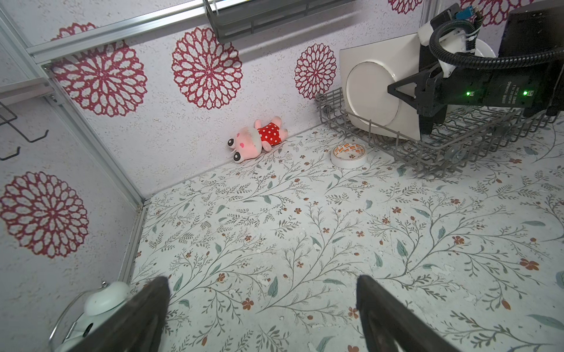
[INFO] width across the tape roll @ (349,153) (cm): 8.9
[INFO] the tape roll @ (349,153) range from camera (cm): 54.3
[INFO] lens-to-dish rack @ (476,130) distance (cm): 43.4
